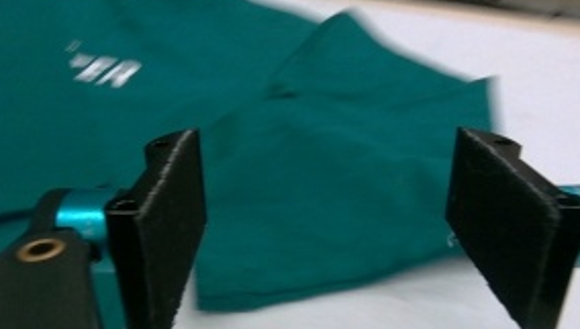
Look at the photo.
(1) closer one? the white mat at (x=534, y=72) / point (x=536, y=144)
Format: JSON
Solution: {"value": "point (x=536, y=144)"}
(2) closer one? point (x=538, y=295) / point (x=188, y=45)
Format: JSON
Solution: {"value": "point (x=538, y=295)"}
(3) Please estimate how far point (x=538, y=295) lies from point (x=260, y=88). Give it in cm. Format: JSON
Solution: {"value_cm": 21.5}
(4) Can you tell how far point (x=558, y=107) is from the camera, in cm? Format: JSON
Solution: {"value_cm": 26.9}
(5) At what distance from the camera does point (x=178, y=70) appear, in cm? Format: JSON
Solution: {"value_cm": 29.6}
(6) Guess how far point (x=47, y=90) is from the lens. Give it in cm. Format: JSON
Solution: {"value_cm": 28.1}
